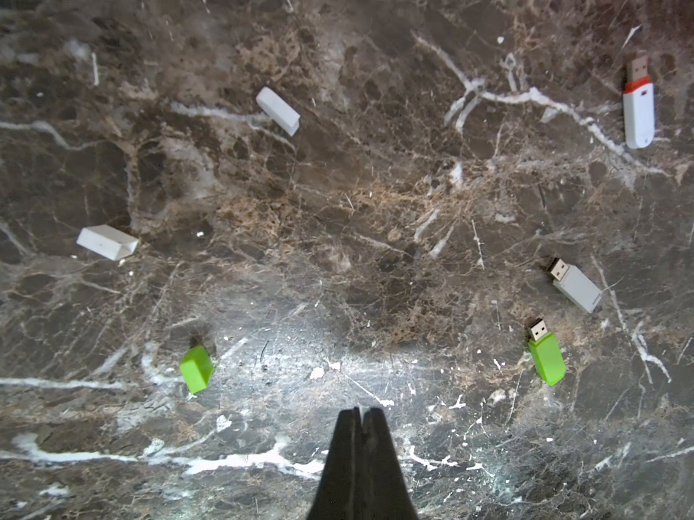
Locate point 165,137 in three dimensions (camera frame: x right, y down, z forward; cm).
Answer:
(-8.9, -5.7, 14.8)

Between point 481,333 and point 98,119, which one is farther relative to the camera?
point 481,333

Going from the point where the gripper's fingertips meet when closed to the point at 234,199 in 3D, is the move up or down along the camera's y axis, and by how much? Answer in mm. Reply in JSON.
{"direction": "up", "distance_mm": 81}

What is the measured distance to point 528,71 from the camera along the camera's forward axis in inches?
6.99

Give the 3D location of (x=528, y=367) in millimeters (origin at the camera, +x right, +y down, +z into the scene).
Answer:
(145, 80, 225)

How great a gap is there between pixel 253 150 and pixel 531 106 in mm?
175

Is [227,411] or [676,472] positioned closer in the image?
[227,411]

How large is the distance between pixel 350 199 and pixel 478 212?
0.087 metres

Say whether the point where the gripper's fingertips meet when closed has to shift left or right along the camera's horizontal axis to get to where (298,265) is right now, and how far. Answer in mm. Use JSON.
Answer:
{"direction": "left", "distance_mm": 33}

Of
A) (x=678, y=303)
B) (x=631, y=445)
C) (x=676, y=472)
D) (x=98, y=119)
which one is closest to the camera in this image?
(x=98, y=119)

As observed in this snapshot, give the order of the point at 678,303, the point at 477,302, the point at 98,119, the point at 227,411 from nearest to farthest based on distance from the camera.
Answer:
the point at 98,119 → the point at 227,411 → the point at 477,302 → the point at 678,303

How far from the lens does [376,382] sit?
199mm

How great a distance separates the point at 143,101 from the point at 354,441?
0.544ft

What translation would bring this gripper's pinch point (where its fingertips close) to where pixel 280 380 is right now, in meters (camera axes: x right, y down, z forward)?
(-0.045, 0.021, 0.090)

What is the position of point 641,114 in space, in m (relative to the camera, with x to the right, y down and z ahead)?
(0.203, -0.094, 0.191)

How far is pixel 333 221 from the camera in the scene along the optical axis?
172mm

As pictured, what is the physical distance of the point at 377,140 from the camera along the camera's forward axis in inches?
6.61

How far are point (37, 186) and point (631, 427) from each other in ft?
1.551

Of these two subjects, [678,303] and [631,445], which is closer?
[678,303]

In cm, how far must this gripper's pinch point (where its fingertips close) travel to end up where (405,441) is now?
14.7

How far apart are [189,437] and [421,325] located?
0.158m

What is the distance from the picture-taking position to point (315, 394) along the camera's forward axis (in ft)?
0.628

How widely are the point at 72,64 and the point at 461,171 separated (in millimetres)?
203

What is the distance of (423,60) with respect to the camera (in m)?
0.164

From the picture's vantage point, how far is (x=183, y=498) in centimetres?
18.7

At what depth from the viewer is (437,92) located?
0.169 m

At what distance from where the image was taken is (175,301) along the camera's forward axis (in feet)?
0.537
